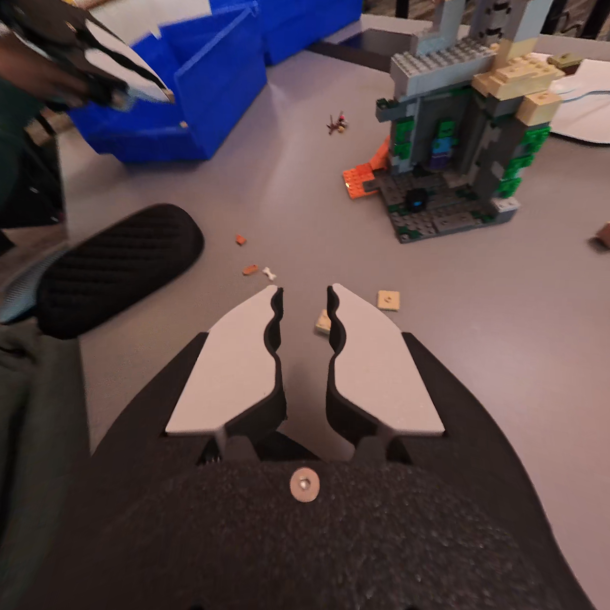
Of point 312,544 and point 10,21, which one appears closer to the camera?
point 312,544

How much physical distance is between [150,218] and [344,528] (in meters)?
0.353

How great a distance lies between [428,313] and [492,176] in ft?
0.441

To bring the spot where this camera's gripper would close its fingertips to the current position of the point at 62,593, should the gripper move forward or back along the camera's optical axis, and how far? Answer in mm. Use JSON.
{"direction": "back", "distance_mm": 105}

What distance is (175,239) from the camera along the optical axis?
277mm

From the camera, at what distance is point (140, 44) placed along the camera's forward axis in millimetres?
456

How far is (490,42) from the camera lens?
19.8 cm

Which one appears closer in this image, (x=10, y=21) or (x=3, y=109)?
(x=10, y=21)

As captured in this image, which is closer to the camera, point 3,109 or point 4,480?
point 4,480

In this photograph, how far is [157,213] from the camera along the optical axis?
307 millimetres

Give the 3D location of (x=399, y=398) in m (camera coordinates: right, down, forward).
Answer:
(0.026, 0.026, 0.070)

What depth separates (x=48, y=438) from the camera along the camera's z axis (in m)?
0.183

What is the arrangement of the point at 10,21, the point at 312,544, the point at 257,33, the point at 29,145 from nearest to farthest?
the point at 312,544 → the point at 10,21 → the point at 257,33 → the point at 29,145

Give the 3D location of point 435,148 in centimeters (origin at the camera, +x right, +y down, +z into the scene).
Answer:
(12.9, -15.4, 25.2)

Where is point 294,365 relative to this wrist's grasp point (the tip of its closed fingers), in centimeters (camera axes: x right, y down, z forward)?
(-0.8, 5.6, 5.4)

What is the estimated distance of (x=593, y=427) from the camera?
0.480 feet

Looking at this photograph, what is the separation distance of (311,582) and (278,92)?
61.6 centimetres

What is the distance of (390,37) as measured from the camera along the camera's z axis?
0.507 m

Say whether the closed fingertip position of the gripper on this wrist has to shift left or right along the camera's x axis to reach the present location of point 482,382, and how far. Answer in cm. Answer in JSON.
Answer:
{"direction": "right", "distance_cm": 11.6}

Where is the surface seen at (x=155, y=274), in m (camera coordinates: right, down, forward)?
(-0.151, -0.031, 0.260)

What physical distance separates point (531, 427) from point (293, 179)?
1.070 ft

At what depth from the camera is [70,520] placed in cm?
4.8

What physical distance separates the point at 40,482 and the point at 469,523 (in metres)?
0.245

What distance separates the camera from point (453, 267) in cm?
21.6

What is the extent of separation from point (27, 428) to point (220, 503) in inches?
9.14

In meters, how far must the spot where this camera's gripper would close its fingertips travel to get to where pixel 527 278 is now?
0.182

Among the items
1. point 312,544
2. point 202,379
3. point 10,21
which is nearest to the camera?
point 312,544
